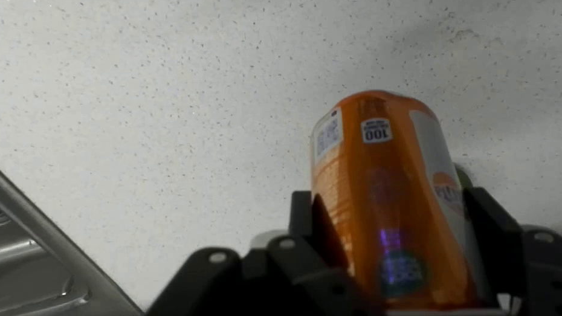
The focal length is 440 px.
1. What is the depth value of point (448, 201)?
about 5.5 inches
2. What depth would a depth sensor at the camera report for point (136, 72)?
about 17.4 inches
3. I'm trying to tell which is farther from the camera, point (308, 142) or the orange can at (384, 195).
point (308, 142)
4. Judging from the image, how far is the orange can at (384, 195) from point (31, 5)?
about 15.5 inches
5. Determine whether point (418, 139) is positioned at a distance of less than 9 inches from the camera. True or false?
true
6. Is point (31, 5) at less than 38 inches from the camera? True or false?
true
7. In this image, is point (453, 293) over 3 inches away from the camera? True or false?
true
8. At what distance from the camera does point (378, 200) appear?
about 5.4 inches
